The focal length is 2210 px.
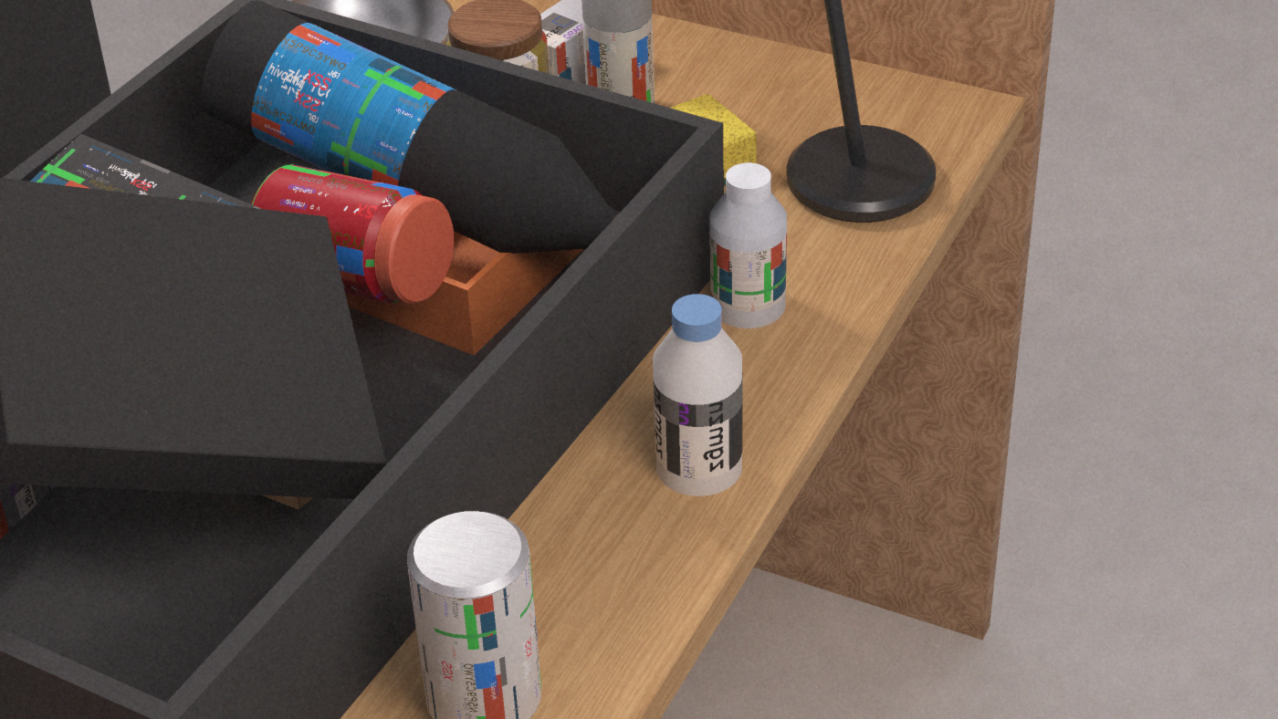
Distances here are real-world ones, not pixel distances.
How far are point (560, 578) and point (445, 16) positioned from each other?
1.987 feet

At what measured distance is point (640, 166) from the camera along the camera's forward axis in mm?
1544

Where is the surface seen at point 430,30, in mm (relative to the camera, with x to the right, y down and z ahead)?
(-169, -266, 1790)

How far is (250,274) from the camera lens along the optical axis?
1332 mm

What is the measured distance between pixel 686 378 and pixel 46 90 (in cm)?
104.0

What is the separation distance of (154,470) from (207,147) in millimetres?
469

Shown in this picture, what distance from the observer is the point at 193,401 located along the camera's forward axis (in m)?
1.25

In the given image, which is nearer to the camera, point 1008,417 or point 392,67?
point 392,67

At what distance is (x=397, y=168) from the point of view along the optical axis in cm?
147.7

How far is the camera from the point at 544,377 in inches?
53.82

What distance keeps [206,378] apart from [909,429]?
0.88 m

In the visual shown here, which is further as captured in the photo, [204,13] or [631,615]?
[204,13]

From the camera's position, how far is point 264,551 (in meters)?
1.36

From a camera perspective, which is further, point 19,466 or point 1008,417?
point 1008,417

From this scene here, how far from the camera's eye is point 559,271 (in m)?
1.57

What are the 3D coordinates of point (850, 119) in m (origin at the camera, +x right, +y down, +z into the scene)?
(0.153, -0.175, 1.606)

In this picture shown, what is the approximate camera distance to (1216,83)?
2842 millimetres
